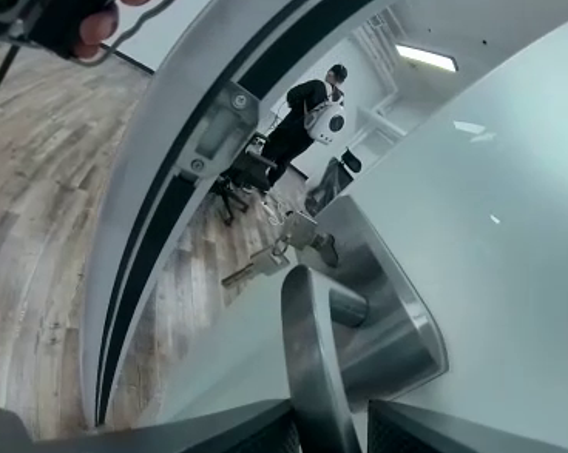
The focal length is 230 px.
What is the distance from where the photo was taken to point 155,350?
37.22 inches

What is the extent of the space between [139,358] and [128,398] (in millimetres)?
184

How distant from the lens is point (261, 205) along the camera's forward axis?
2.840m

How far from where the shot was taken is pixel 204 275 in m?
1.507

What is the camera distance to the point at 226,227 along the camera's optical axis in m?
2.062

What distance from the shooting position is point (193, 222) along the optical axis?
1.821 metres

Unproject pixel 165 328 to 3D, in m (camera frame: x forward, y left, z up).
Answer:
(1.066, 0.609, -0.476)

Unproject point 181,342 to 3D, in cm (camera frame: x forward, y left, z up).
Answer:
(105.8, 53.7, -54.9)

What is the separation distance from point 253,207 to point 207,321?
162.1 centimetres

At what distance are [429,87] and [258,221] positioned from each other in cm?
395.3

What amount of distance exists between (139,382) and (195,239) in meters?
1.051

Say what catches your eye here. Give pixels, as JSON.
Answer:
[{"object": "person", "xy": [317, 111]}, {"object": "handle", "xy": [320, 375]}]

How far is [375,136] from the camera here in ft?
14.857

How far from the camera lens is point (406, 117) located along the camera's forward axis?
393.8 centimetres

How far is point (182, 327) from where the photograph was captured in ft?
3.715
